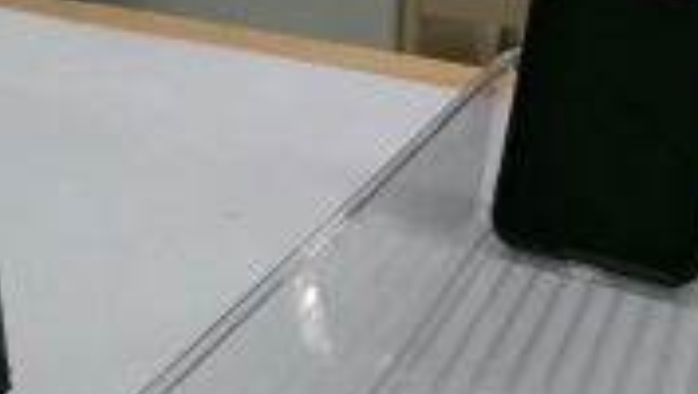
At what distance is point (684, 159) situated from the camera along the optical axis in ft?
0.995

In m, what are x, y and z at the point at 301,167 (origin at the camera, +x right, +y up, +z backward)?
(-0.022, 0.014, -0.400)

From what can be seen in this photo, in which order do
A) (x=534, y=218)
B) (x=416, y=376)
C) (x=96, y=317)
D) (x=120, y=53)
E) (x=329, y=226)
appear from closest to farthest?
(x=329, y=226) → (x=416, y=376) → (x=96, y=317) → (x=534, y=218) → (x=120, y=53)

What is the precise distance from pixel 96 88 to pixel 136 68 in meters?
0.034

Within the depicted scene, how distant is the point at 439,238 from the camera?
0.300 m

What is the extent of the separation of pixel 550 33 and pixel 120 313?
0.607 feet

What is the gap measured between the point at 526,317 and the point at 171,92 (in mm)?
264

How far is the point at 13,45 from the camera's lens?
0.552 m

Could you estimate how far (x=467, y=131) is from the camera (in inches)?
11.80

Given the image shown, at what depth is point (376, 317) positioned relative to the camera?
0.257m

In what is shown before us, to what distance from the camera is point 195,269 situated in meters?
0.324

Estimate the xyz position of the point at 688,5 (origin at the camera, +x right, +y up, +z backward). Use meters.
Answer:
(0.117, 0.066, -0.296)

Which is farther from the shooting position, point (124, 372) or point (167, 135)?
point (167, 135)

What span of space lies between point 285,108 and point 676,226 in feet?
0.734

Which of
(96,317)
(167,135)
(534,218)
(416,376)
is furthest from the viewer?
(167,135)

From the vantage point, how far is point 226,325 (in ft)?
0.585

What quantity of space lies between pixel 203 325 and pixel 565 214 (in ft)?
0.457

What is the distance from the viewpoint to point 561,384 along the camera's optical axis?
0.882ft

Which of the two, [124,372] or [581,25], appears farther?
[581,25]

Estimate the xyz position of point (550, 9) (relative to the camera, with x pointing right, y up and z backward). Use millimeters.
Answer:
(74, 69, -315)

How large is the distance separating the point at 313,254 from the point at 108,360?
10.6 centimetres

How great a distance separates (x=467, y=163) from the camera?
311mm

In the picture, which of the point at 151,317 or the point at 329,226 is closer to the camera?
the point at 329,226
